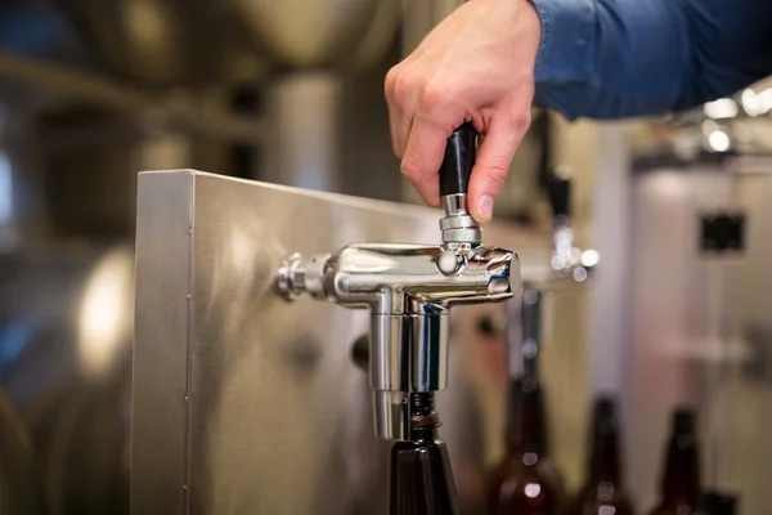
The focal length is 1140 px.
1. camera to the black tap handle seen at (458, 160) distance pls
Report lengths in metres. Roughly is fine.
0.75 metres
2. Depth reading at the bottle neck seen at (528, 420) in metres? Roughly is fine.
1.20 metres
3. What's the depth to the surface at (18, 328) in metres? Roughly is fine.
1.17 metres
